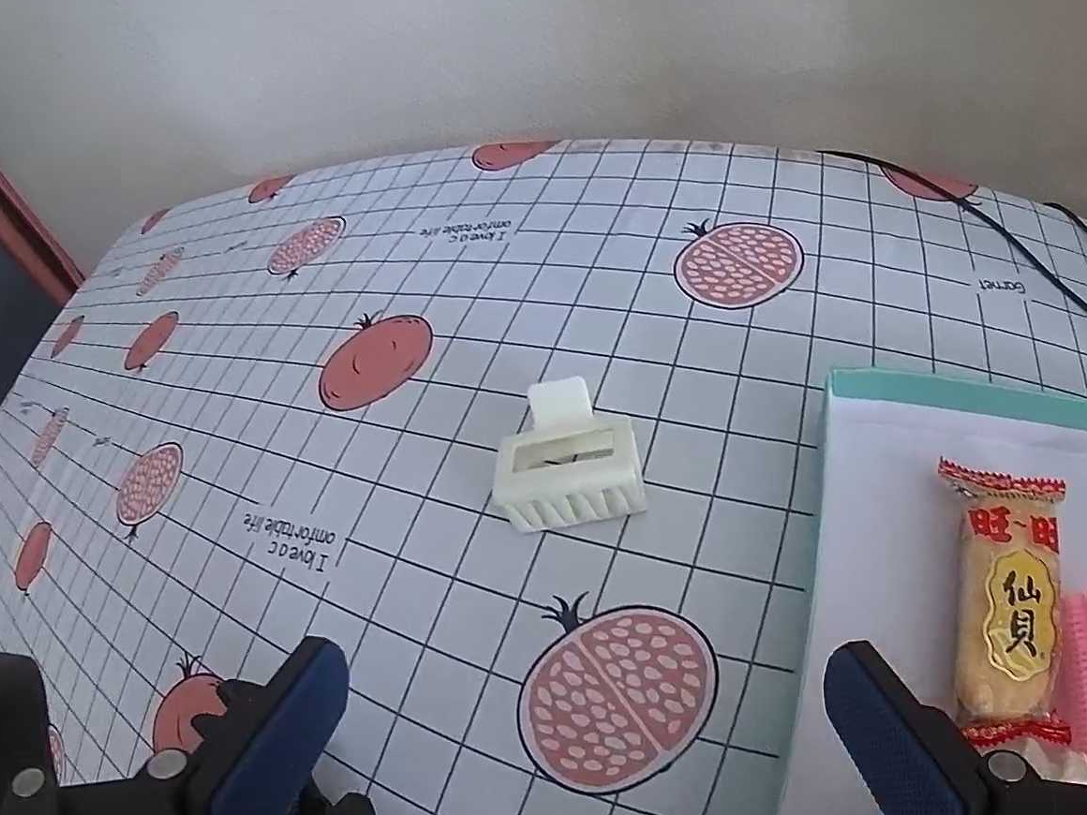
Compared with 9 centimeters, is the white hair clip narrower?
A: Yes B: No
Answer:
A: Yes
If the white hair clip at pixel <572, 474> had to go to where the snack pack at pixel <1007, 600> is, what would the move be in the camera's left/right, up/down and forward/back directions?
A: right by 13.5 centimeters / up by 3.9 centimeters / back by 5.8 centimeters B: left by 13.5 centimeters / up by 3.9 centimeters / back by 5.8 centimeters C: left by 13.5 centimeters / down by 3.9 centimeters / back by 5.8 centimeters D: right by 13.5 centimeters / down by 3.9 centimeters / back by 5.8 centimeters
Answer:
D: right by 13.5 centimeters / down by 3.9 centimeters / back by 5.8 centimeters
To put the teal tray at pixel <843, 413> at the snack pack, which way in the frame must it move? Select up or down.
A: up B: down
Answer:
B: down
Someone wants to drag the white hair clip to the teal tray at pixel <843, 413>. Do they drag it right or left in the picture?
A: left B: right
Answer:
B: right
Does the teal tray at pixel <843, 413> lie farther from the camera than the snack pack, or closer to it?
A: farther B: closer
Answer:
A: farther
